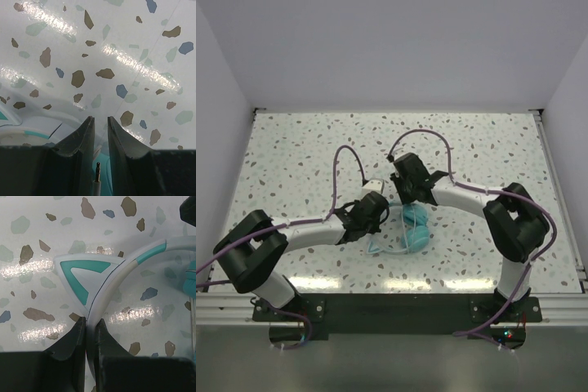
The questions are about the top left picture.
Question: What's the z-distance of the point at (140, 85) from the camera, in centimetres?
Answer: 17.6 cm.

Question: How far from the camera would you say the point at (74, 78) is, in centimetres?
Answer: 17.7 cm.

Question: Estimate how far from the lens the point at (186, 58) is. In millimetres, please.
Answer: 168 mm.

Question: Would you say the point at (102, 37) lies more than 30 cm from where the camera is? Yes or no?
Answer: No.

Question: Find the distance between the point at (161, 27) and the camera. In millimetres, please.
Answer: 163 mm.

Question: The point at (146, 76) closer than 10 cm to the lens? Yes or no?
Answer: No.

